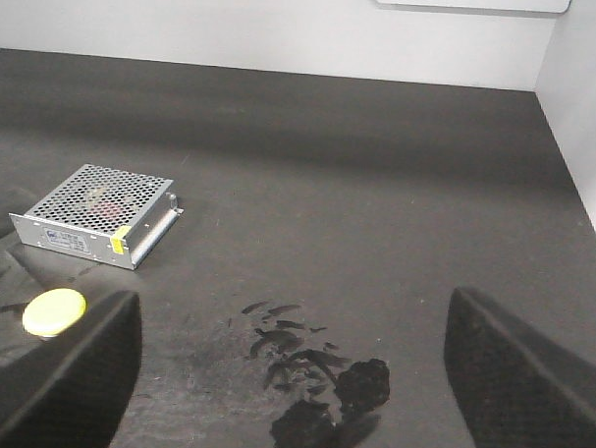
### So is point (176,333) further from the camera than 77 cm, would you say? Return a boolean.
False

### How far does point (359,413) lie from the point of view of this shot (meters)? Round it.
It's 0.35 m away.

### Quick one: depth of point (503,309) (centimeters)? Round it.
11 cm.

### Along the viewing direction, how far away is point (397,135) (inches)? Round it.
It's about 27 in away.

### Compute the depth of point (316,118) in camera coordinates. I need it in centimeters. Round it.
I'd estimate 71 cm.

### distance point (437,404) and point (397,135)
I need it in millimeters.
Approximately 408 mm.

